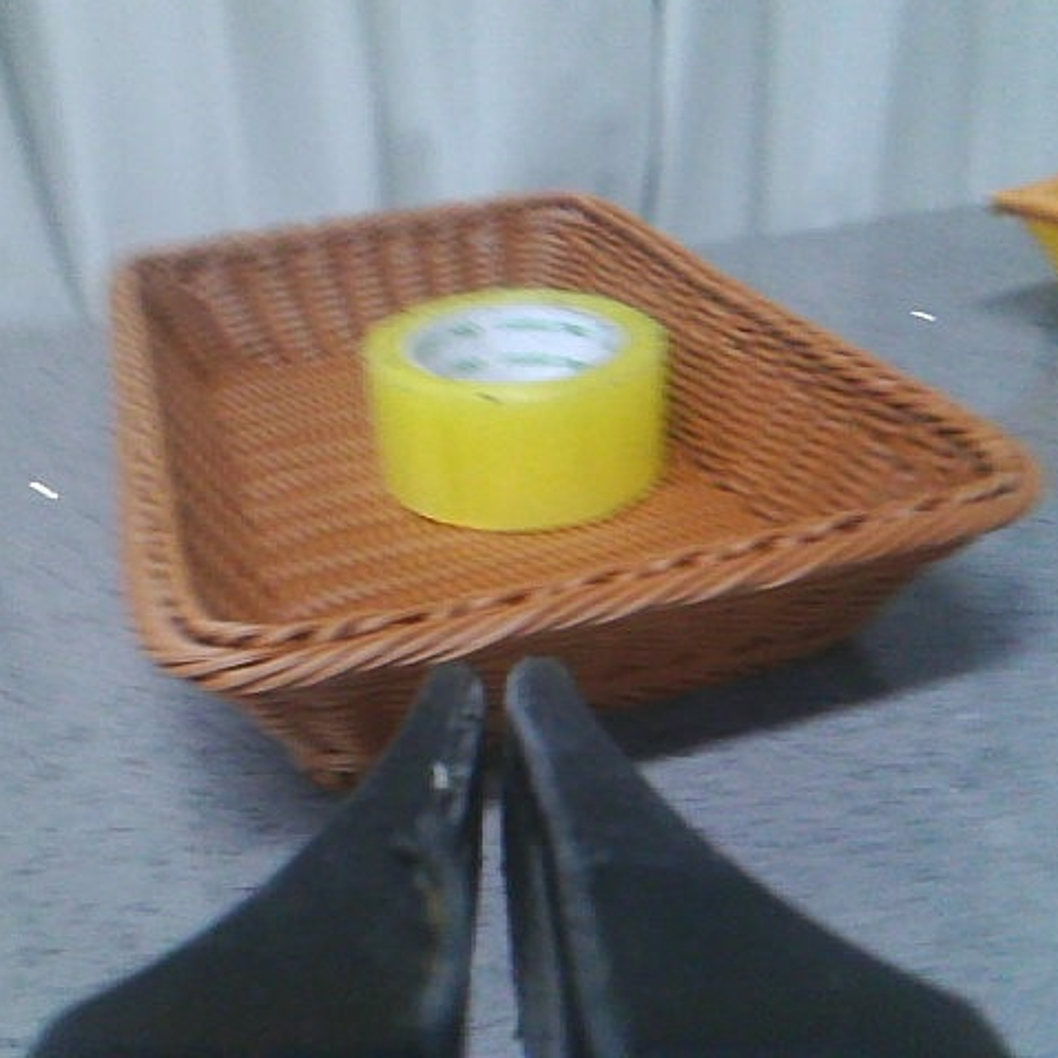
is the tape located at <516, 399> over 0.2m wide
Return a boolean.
False
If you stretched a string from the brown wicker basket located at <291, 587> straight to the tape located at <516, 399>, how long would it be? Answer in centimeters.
Approximately 9.4cm
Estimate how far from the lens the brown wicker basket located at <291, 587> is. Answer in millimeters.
Approximately 350mm
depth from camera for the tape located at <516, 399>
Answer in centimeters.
Approximately 34.8cm
